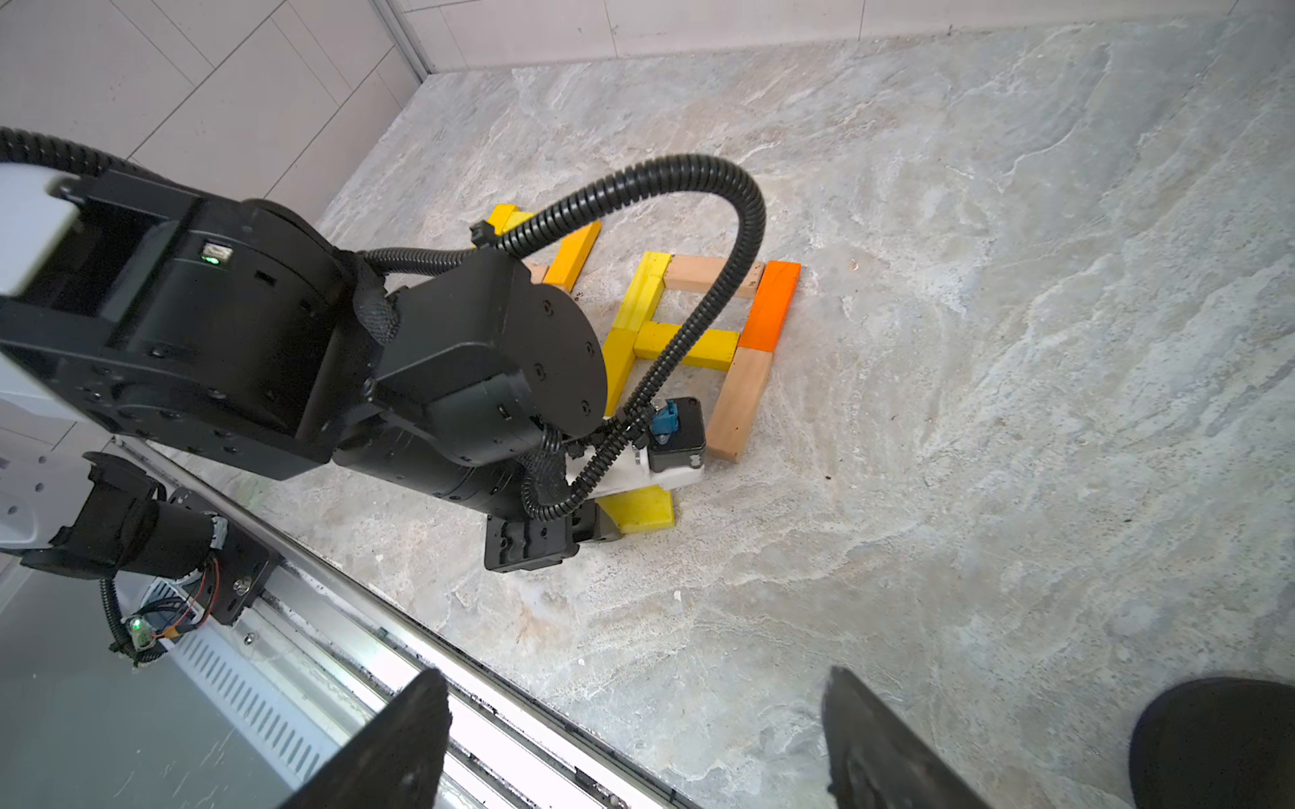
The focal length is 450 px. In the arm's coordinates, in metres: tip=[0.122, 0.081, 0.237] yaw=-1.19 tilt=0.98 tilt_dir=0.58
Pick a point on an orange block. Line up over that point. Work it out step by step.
Orange block: pixel (762, 332)
Going straight down, the gripper lands at: (729, 688)
Gap right in the picture ≈ 0.052 m
Gap up in the picture ≈ 0.245 m
Picture right, in the arm's axes = (cos(yaw), sin(yaw)) = (cos(-1.19), sin(-1.19)) = (0.372, -0.928)
Picture up, in the arm's axes = (-sin(yaw), cos(yaw)) = (0.928, 0.372)
Move = gap right · picture right + gap up · picture up = 0.052 · (0.372, -0.928) + 0.245 · (0.928, 0.372) = (0.247, 0.043) m
New position = tip + move = (0.122, 0.081) + (0.247, 0.043) = (0.369, 0.124) m
Length of the move = √(0.247² + 0.043²) = 0.251 m
Already lined up (within 0.02 m)? 0.251 ≥ 0.02, so no
